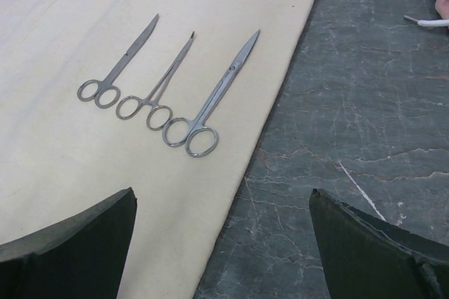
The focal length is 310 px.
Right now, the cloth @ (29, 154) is 9.8in from the gripper tips.
